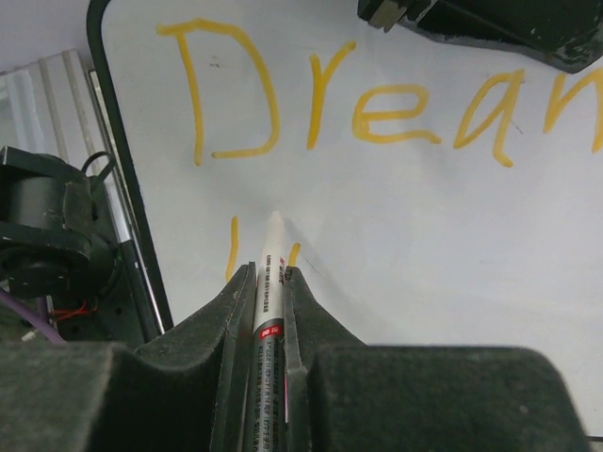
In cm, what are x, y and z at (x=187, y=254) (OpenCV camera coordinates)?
(-6.0, 1.5, 21.4)

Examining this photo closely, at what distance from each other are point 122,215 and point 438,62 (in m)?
0.334

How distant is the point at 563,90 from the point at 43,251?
289 mm

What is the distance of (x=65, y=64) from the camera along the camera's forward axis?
0.480m

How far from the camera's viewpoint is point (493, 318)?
236mm

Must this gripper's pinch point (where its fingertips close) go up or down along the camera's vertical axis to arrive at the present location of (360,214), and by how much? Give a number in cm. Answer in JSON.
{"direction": "up", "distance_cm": 2.4}

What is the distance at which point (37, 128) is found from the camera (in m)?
0.445

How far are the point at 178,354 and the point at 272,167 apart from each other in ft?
0.401

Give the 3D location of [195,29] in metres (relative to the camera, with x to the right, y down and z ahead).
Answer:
(-0.040, -0.074, 0.151)

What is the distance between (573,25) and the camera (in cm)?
13.9

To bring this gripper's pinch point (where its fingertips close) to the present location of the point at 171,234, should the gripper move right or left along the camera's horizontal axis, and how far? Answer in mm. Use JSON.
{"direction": "left", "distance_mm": 55}

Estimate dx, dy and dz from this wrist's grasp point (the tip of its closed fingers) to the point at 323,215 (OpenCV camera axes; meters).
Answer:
(0.022, -0.023, 0.049)

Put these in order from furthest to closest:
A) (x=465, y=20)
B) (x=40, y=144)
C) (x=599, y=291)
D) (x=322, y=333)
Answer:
(x=40, y=144)
(x=599, y=291)
(x=465, y=20)
(x=322, y=333)

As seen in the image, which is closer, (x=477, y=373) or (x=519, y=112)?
(x=477, y=373)

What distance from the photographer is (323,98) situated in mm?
165

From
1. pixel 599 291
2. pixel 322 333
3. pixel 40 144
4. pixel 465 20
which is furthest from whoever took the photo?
pixel 40 144

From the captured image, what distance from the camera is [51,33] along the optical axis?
464 mm

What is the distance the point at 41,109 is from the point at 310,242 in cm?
41.6

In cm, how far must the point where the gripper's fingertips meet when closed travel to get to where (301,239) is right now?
6.0

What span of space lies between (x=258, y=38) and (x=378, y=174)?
0.077m

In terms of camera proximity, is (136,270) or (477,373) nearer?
(477,373)

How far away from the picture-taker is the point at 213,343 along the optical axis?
7.9 centimetres

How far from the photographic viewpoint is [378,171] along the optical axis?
0.184 m

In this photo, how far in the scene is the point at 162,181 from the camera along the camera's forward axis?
188 millimetres

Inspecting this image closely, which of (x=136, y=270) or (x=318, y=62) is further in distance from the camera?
(x=136, y=270)

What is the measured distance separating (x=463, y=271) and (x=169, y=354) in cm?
18.0

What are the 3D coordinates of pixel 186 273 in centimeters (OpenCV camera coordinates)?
(-6.3, 2.6, 22.2)
